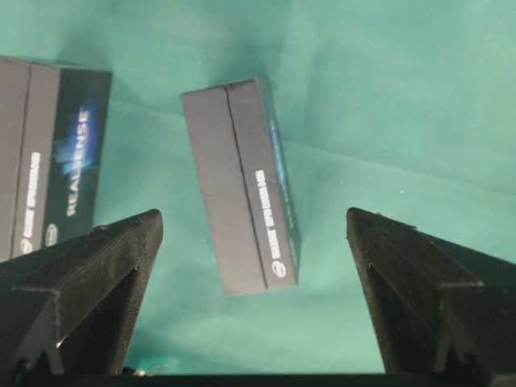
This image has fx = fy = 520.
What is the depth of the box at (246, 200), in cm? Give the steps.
Real size ≈ 13.9 cm
Edges: (223, 84), (264, 289)
Apparent size = √((264 - 223)² + (289 - 84)²) = 209 px
Distance = focal length × real size / apparent size = 520 × 13.9 / 209 = 34.6 cm
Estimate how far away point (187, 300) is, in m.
0.463
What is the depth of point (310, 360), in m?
0.465
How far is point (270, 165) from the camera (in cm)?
34.0
